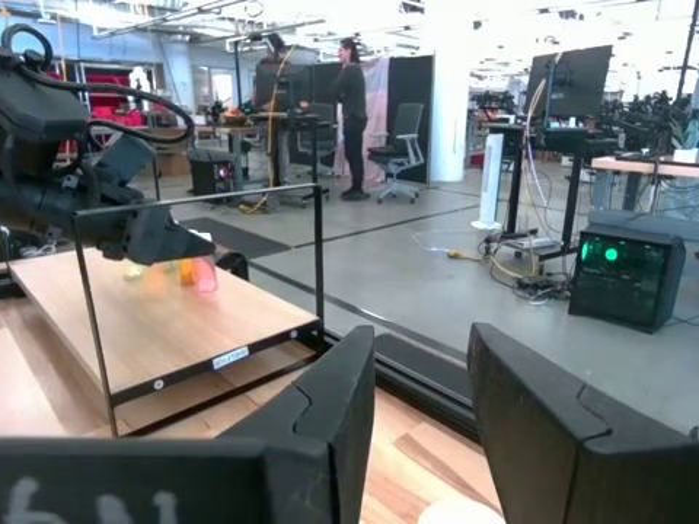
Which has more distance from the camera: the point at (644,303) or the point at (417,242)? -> The point at (417,242).
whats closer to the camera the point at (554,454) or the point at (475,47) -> The point at (554,454).
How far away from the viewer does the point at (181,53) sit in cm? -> 494 centimeters.
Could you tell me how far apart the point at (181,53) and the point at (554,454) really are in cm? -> 561 centimeters.
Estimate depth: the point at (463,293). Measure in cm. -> 294 centimeters.
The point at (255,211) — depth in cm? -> 470 centimeters.
